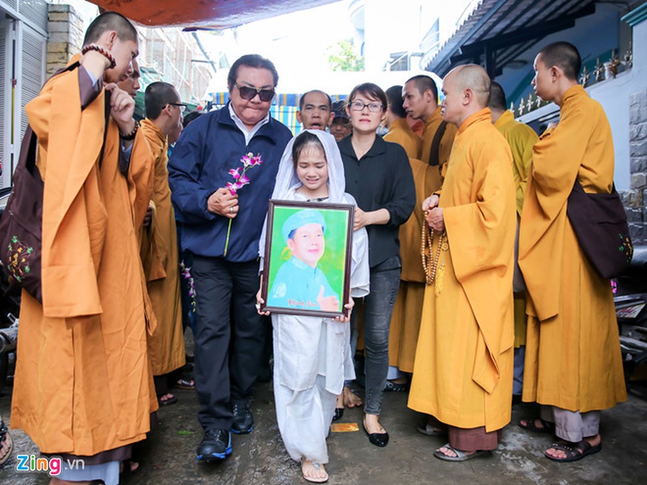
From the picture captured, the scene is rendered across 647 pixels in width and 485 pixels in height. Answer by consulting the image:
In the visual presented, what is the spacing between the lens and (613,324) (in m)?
3.09

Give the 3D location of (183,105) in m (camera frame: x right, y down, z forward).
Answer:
(-1.02, -1.00, 3.95)

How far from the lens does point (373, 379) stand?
3.16 meters

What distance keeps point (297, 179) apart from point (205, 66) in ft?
62.0

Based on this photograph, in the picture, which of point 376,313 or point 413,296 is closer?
point 376,313

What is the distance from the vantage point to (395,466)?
9.20ft

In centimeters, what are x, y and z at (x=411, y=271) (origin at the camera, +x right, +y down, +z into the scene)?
(61, 21, 378)

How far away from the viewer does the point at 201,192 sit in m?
2.89

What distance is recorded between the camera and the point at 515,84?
10102 millimetres

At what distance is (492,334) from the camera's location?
277cm

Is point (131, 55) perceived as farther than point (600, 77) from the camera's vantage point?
No

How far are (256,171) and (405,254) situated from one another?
132cm

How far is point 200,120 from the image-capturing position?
10.1 ft

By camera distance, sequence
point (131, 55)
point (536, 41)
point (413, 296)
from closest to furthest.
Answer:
point (131, 55)
point (413, 296)
point (536, 41)

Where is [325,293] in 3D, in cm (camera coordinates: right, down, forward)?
(1, 25, 263)

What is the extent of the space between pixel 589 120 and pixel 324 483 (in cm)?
235

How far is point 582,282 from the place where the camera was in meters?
2.96

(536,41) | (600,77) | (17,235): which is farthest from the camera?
(536,41)

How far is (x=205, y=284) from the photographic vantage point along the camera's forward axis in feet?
9.84

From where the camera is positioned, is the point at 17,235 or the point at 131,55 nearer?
the point at 17,235

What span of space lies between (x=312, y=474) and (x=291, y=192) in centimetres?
142

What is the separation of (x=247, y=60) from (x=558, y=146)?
1761mm

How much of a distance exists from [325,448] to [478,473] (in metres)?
0.79
